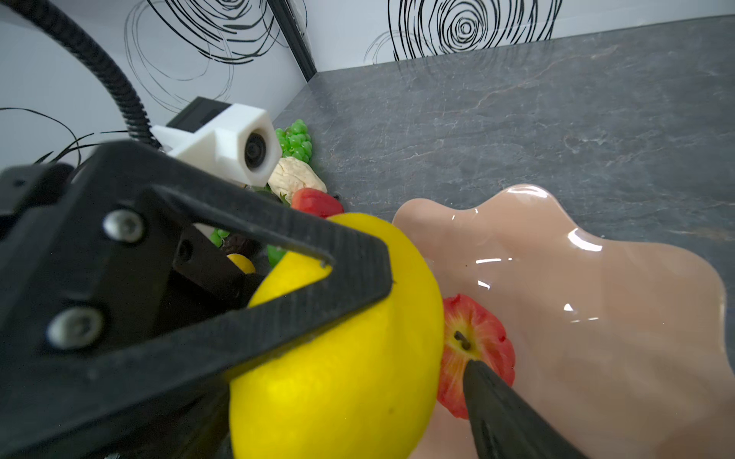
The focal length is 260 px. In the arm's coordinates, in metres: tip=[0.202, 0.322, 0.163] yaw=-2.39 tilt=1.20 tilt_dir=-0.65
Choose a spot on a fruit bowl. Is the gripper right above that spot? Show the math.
Fruit bowl: pixel (611, 311)
Where the gripper would land: (356, 374)
Error right in the picture: about 0.135 m
Error up in the picture: about 0.049 m
Picture right, in the arm's axes = (cos(yaw), sin(yaw)) = (cos(-2.39), sin(-2.39)) = (-0.731, -0.683)
Picture up, in the arm's axes = (-sin(yaw), cos(yaw)) = (0.683, -0.731)
Move = error right * picture right + error up * picture up = 0.135 * (-0.731, -0.683) + 0.049 * (0.683, -0.731) = (-0.065, -0.128) m
New position = tip + move = (0.202, 0.322) + (-0.065, -0.128) = (0.137, 0.194) m
Distance to move = sqrt((-0.065)^2 + (-0.128)^2) = 0.144 m
Lined up (within 0.02 m)? 0.144 >= 0.02, so no
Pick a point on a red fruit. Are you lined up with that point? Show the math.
Red fruit: pixel (312, 201)
Where the gripper would land: (356, 374)
Error right in the picture: about -0.106 m
Error up in the picture: about 0.222 m
Picture right, in the arm's axes = (cos(yaw), sin(yaw)) = (cos(-2.39), sin(-2.39)) = (-0.731, -0.683)
Picture up, in the arm's axes = (-sin(yaw), cos(yaw)) = (0.683, -0.731)
Move = error right * picture right + error up * picture up = -0.106 * (-0.731, -0.683) + 0.222 * (0.683, -0.731) = (0.229, -0.090) m
New position = tip + move = (0.202, 0.322) + (0.229, -0.090) = (0.431, 0.232) m
Distance to move = sqrt(0.229^2 + (-0.090)^2) = 0.246 m
Lined up (within 0.02 m)? 0.246 >= 0.02, so no
